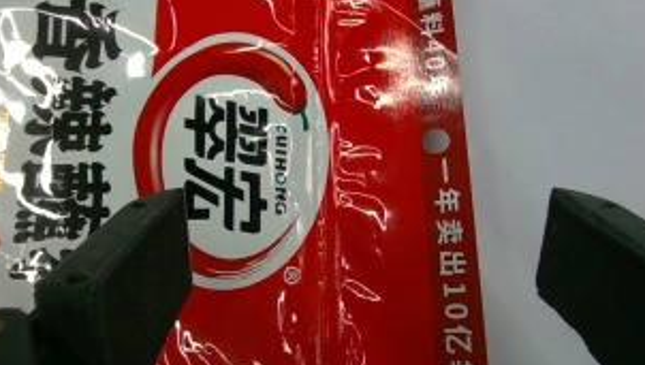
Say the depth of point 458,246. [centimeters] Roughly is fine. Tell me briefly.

Looks like 13 centimeters.

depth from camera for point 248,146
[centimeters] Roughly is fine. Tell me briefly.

15 centimeters or so.

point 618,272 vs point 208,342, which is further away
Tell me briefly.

Point 208,342.

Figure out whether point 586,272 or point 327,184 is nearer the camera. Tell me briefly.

Point 586,272.

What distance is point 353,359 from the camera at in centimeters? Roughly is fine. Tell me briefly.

Roughly 13 centimeters from the viewpoint.

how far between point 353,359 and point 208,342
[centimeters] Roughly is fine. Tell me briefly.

About 4 centimeters apart.

